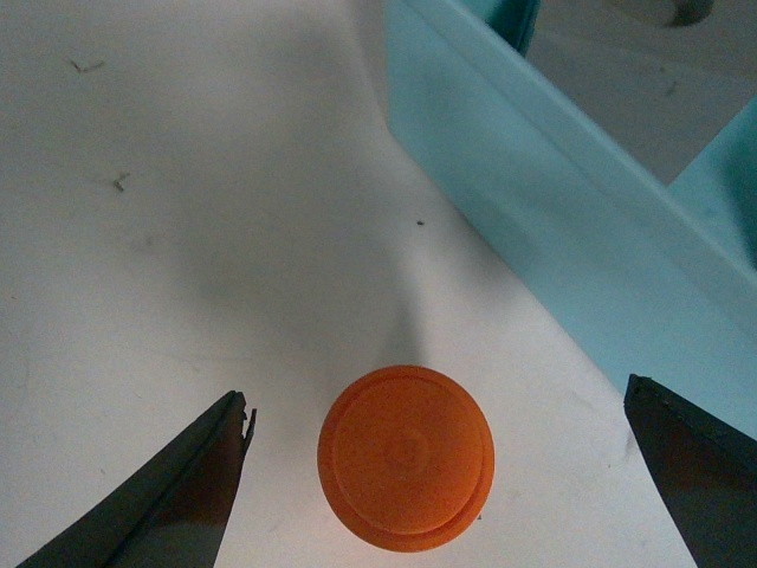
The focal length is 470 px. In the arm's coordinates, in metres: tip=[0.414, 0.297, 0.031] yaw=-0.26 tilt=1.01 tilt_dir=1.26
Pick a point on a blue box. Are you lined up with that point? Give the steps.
Blue box: pixel (568, 236)
Where the gripper would land if lowered straight down: (403, 418)
Error right in the picture ≈ 0.066 m
Error up in the picture ≈ 0.074 m
Picture right, in the arm's axes = (cos(yaw), sin(yaw)) = (cos(-0.26), sin(-0.26)) = (0.966, -0.257)
Picture up, in the arm's axes = (-sin(yaw), cos(yaw)) = (0.257, 0.966)
Move = error right · picture right + error up · picture up = 0.066 · (0.966, -0.257) + 0.074 · (0.257, 0.966) = (0.083, 0.055) m
Goal = tip + move = (0.414, 0.297) + (0.083, 0.055) = (0.497, 0.352) m
Distance to move = √(0.083² + 0.055²) = 0.100 m
Lined up (within 0.02 m)? 0.100 ≥ 0.02, so no
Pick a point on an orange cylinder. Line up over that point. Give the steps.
Orange cylinder: pixel (407, 454)
Where the gripper would land if lowered straight down: (403, 418)
Error right in the picture ≈ 0.001 m
Error up in the picture ≈ -0.009 m
Picture right, in the arm's axes = (cos(yaw), sin(yaw)) = (cos(-0.26), sin(-0.26)) = (0.966, -0.257)
Picture up, in the arm's axes = (-sin(yaw), cos(yaw)) = (0.257, 0.966)
Move = error right · picture right + error up · picture up = 0.001 · (0.966, -0.257) + (-0.009) · (0.257, 0.966) = (-0.001, -0.009) m
Goal = tip + move = (0.414, 0.297) + (-0.001, -0.009) = (0.413, 0.288) m
Distance to move = √((-0.001)² + (-0.009)²) = 0.009 m
Lined up already (within 0.02 m)? 0.009 < 0.02, so yes
